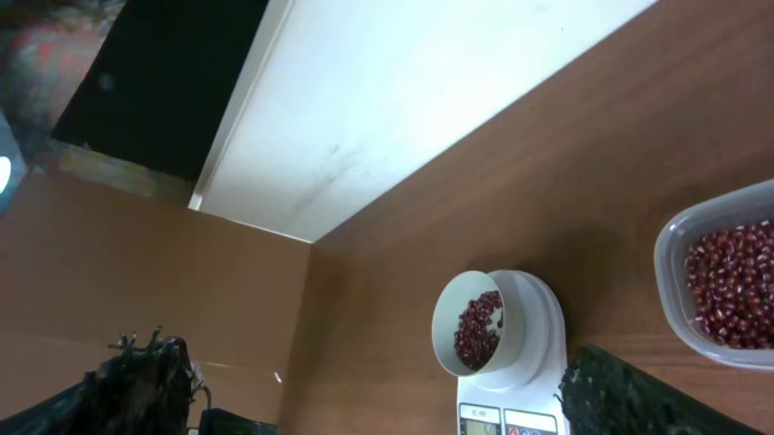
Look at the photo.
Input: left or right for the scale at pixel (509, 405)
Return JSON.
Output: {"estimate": "right"}
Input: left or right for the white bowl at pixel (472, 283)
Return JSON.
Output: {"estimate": "right"}
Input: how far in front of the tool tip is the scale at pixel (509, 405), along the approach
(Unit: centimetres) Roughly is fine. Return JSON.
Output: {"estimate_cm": 24}
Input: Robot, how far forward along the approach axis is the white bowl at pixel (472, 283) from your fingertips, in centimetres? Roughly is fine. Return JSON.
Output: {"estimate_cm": 33}
